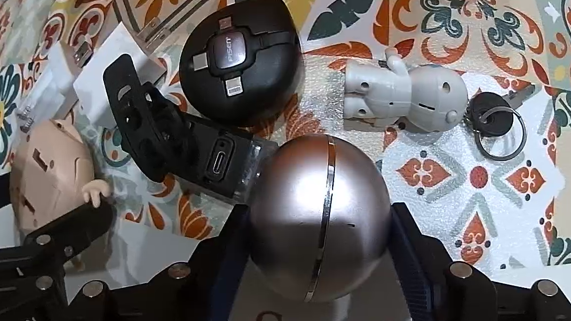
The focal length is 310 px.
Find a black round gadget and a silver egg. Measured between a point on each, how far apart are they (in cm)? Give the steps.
Black round gadget: at (240, 58), depth ~ 11.6 cm
Silver egg: at (318, 203), depth ~ 9.9 cm
Gap across the image ~ 6.0 cm
Depth gap = 11.6 - 9.9 = 1.7 cm
Straight-line distance = sqrt(gap across the image**2 + depth gap**2) = sqrt(6.0**2 + 1.7**2) = 6.2 cm
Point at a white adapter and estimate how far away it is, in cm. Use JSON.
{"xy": [90, 87], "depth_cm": 12.7}
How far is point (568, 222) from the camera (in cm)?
11.5
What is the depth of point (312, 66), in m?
0.141
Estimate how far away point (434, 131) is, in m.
0.118
